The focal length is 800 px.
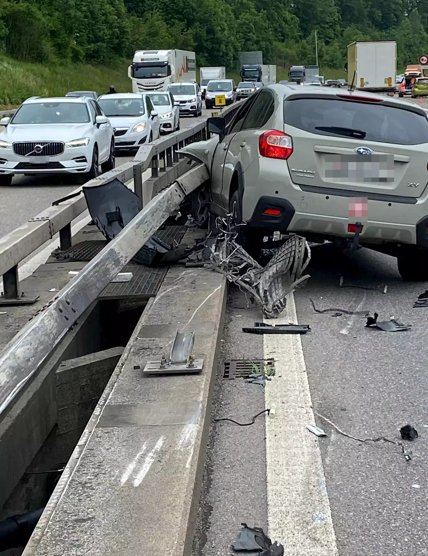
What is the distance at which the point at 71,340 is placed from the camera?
546 cm

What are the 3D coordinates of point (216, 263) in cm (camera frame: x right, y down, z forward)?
(2, -12, 702)

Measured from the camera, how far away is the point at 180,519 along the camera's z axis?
300 centimetres

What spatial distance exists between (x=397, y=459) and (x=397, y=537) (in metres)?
0.72

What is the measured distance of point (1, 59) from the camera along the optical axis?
50875mm

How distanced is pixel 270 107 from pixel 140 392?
3.77m

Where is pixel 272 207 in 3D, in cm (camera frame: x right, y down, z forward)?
(49, -60, 679)

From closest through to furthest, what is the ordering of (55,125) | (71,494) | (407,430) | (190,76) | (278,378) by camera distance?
(71,494), (407,430), (278,378), (55,125), (190,76)

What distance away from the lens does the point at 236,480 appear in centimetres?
366

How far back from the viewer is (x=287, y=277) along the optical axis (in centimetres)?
693

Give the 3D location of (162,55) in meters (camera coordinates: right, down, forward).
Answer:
(-3.15, -13.56, 48.88)

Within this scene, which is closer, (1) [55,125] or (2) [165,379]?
(2) [165,379]

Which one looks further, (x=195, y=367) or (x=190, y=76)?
(x=190, y=76)

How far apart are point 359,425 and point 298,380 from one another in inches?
26.8

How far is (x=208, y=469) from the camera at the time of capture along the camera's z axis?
12.4 ft

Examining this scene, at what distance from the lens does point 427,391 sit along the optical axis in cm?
476

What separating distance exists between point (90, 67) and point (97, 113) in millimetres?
51519

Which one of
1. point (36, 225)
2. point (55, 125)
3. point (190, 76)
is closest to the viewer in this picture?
point (36, 225)

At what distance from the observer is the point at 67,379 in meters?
4.93

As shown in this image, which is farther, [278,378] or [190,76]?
[190,76]

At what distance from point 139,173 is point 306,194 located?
2.36 meters

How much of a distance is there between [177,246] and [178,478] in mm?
4547

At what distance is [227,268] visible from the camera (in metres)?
6.92
